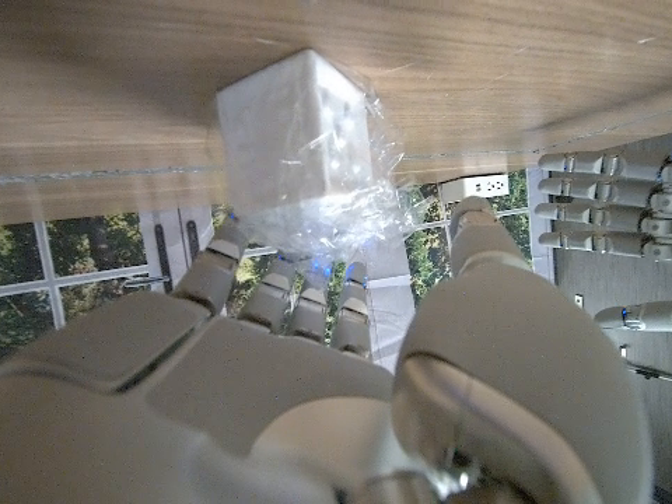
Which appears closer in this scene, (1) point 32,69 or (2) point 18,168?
(1) point 32,69

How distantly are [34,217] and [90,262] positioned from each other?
0.276 ft

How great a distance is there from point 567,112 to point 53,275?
64.3cm

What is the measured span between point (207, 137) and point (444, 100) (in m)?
0.14

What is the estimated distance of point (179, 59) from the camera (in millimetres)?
116

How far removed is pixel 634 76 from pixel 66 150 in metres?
0.34

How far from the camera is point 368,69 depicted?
13.5 centimetres

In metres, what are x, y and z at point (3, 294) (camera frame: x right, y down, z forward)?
(-0.456, 0.055, 0.452)

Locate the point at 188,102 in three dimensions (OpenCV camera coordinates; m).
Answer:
(-0.068, -0.063, 0.150)

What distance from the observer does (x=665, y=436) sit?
1421 millimetres

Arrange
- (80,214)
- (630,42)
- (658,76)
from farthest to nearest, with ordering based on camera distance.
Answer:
(80,214), (658,76), (630,42)

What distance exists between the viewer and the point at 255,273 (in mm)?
552

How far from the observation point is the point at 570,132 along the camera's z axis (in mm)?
309

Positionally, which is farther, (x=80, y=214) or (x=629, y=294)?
(x=629, y=294)

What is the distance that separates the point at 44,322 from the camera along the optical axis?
0.46 meters

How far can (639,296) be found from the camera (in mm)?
1462

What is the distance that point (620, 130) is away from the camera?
1.115 feet

